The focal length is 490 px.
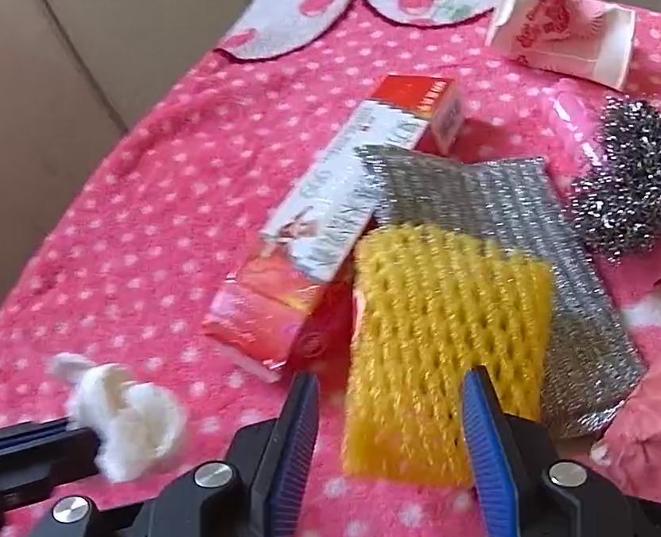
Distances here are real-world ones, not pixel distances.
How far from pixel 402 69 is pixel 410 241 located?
0.174m

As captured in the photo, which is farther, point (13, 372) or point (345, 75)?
point (345, 75)

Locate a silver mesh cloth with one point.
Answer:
(490,226)

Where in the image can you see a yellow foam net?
(443, 336)

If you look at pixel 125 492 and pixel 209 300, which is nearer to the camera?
pixel 125 492

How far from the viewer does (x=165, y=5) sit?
0.680 meters

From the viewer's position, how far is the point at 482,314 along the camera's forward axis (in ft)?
0.446

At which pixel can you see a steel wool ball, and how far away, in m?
(645, 193), 0.140 m

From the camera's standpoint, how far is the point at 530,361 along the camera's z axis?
0.132 meters

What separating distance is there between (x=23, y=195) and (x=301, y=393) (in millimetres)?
656

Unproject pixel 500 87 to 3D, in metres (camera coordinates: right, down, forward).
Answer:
(0.093, -0.101, 0.248)

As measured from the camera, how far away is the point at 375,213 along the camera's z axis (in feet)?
0.633

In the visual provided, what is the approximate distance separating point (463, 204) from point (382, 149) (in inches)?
1.56

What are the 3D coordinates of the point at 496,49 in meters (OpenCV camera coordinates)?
(0.093, -0.126, 0.249)

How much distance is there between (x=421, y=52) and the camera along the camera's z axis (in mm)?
283

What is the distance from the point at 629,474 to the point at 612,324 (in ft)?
0.246

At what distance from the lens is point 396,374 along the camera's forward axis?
0.441 ft

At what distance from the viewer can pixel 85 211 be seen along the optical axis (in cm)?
27.9

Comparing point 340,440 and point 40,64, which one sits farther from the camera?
point 40,64

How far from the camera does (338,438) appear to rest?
0.555 feet
